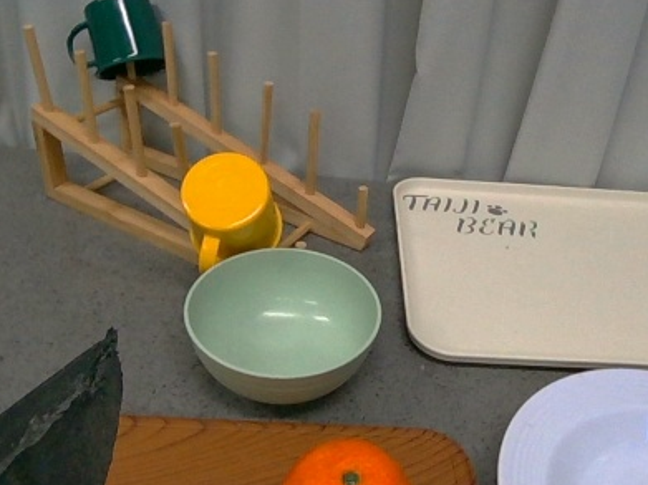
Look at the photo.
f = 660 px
point (x=19, y=278) further from lens than point (x=231, y=121)
Reply YES or NO. NO.
point (x=517, y=396) further from lens than point (x=469, y=292)
Reply YES or NO. NO.
point (x=15, y=272) further from lens than point (x=352, y=384)
Reply YES or NO. YES.
